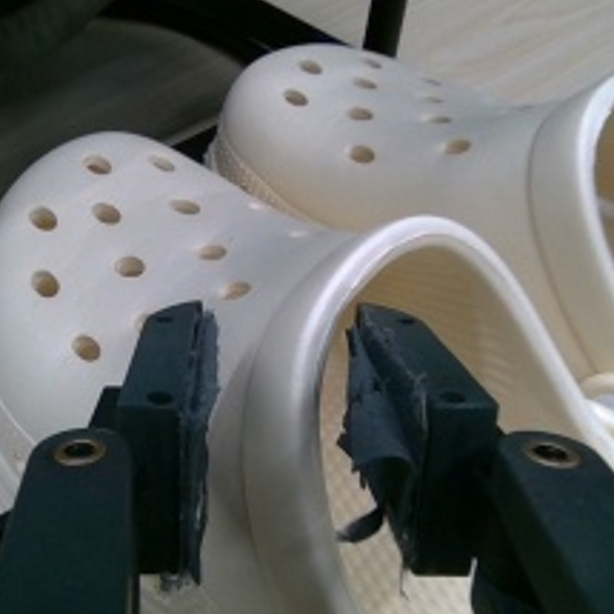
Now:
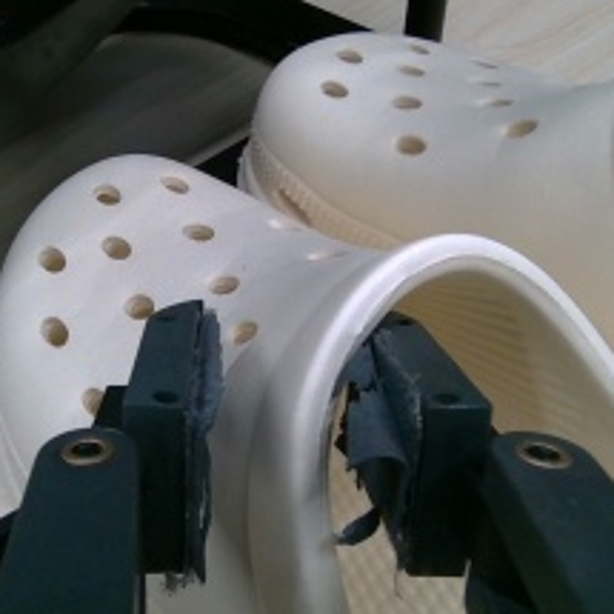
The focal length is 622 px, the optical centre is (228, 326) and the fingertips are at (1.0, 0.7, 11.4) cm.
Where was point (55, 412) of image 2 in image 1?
[41, 360]
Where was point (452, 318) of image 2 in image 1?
[415, 290]
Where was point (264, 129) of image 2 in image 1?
[229, 130]
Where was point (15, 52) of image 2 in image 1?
[8, 25]
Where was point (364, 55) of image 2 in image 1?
[323, 66]
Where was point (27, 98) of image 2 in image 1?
[12, 70]
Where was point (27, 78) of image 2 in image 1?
[15, 51]
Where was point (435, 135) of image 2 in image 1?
[383, 147]
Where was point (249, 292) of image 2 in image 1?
[236, 261]
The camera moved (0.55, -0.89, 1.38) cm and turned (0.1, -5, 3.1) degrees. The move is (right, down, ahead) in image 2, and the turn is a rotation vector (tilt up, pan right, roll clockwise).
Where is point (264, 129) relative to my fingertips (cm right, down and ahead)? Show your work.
In image 1: (229, 130)
Lens distortion: small
Without the rotation = (229, 130) rotated by (-0.1, 5, -3.1) degrees = (273, 129)
Parallax in x = 273 − 264 = 9 px, too small to triangulate
Depth by eye ≈ 18.3 cm
Right of the camera = (x − centre x) × depth ÷ focal length = (264 − 228) × 18.3 ÷ 622 = 1.1 cm
Down from the camera = (y − centre y) × depth ÷ focal length = (129 − 326) × 18.3 ÷ 622 = -5.8 cm
Offset = (right, down, depth) − fingertips = (1.1, -5.8, 18.3) − (1.0, 0.7, 11.4) = (0.1, -6.5, 6.9) cm
Between the fingers? no
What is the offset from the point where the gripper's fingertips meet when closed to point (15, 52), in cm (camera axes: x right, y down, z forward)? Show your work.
In image 1: (8, 25)
Lens distortion: small
Without the rotation = (8, 25) rotated by (-0.1, 5, -3.1) degrees = (52, 45)
Parallax in x = 52 − 15 = 37 px
Pixels from centre = 52 − 228 = -176 px
Depth = (focal length × move right − pixels from centre × move ahead) ÷ parallax = (622 × 0.55 − (-176) × 1.38) ÷ 37 = (342.1 − (-242.88)) ÷ 37 = 584.98 ÷ 37 = 15.8 cm
Right of the camera = (x − centre x) × depth ÷ focal length = (15 − 228) × 15.8 ÷ 622 = -5.4 cm
Down from the camera = (y − centre y) × depth ÷ focal length = (52 − 326) × 15.8 ÷ 622 = -7.0 cm
Offset = (right, down, depth) − fingertips = (-5.4, -7.0, 15.8) − (1.0, 0.7, 11.4) = (-6.4, -7.7, 4.4) cm
Between the fingers? no
